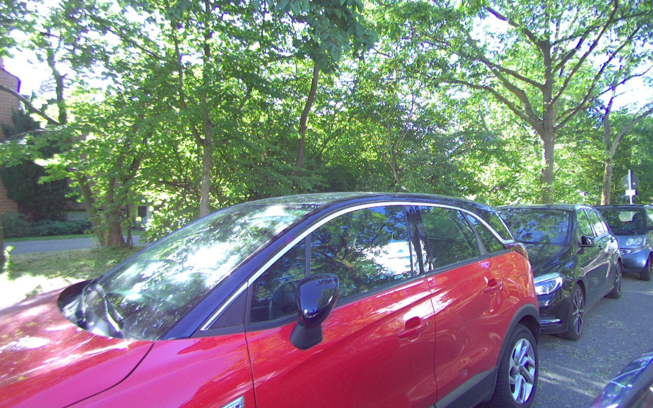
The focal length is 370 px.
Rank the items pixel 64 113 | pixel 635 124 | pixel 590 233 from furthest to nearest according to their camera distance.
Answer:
pixel 635 124
pixel 64 113
pixel 590 233

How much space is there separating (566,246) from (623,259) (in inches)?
113

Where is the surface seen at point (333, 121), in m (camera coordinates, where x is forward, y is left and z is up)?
(10.76, -0.20, 2.33)

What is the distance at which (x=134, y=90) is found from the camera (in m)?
3.93

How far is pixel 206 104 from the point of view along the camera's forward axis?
505 cm

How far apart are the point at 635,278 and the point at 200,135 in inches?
347

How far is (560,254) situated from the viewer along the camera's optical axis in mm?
4207

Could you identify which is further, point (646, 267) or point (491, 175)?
point (491, 175)

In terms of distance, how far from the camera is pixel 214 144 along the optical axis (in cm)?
620

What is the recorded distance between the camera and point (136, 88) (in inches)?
156

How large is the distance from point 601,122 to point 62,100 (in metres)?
29.4

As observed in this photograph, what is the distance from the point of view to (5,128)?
565 inches

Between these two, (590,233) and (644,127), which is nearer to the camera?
(590,233)

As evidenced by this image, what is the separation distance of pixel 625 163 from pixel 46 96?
35.8m

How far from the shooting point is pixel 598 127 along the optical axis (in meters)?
24.6

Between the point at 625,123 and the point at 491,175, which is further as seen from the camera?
the point at 625,123

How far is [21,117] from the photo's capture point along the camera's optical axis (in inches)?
572

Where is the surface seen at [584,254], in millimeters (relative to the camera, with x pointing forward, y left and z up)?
(4422, -3120, -590)

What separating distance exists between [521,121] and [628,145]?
1024cm

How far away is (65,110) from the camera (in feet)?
32.9

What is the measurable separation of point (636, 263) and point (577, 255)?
14.9 ft

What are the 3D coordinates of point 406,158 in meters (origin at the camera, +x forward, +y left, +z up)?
(8.48, -1.87, 1.02)

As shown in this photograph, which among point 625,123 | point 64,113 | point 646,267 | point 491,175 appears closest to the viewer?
point 646,267
